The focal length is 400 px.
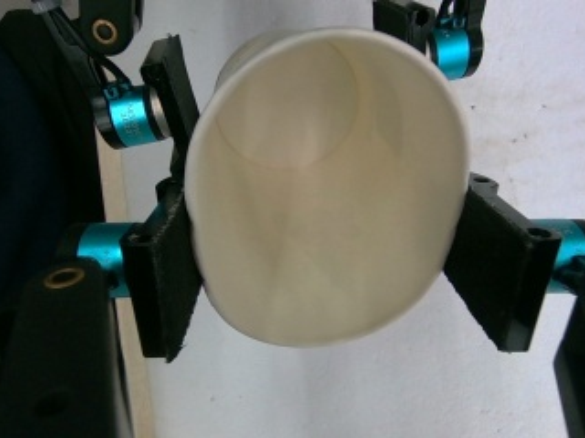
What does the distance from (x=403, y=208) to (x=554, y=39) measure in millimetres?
182

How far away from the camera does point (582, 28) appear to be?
0.698 feet

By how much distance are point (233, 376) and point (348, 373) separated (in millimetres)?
54

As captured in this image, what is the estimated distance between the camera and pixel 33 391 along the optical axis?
47 mm

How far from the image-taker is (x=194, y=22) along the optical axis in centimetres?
20.7

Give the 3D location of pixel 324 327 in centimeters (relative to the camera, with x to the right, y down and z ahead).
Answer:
(0.8, 2.7, 9.9)

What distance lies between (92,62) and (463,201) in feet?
0.29

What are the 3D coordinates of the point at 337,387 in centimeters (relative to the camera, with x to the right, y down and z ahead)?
(2.1, 7.9, 18.6)

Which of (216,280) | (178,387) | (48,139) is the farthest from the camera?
(48,139)

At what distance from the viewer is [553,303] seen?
19.3cm

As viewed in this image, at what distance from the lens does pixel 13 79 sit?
10.91 inches

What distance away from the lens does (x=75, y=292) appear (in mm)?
65

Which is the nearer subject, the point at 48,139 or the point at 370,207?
the point at 370,207

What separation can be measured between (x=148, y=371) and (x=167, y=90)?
0.476 ft

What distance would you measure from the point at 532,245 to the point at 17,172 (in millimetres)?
292

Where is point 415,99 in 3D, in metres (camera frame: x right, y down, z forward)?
(0.028, -0.027, 0.089)

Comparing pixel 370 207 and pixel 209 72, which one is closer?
pixel 370 207

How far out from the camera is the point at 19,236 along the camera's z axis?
24.8 centimetres

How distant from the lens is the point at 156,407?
182mm

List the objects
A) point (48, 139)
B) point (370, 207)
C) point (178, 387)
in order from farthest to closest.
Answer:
point (48, 139) → point (178, 387) → point (370, 207)

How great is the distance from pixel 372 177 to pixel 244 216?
0.126 ft

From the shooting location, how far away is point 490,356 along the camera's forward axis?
189 millimetres

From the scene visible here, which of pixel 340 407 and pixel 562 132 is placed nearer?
pixel 340 407
